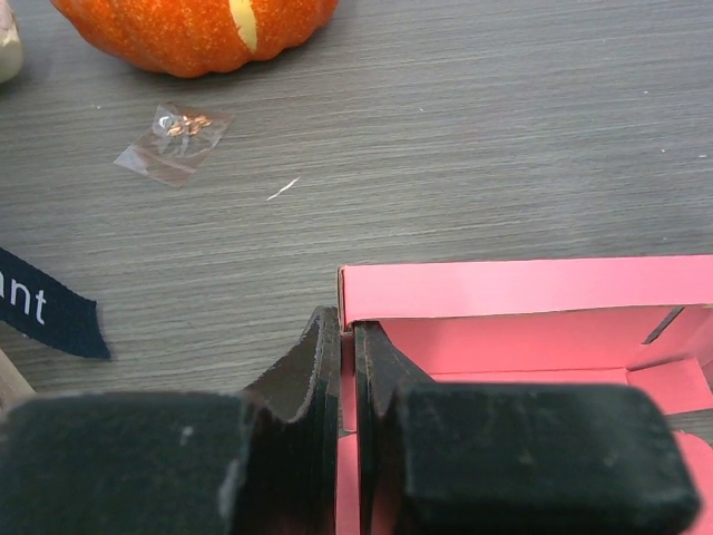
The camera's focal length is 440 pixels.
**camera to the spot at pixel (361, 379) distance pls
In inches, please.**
3.5

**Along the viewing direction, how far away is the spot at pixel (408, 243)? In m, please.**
0.242

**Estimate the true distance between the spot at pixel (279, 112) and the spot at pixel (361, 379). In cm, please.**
26.3

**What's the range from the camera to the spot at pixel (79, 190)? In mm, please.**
280

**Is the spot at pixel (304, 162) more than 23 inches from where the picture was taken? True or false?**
False

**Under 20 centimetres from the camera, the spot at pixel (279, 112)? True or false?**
False

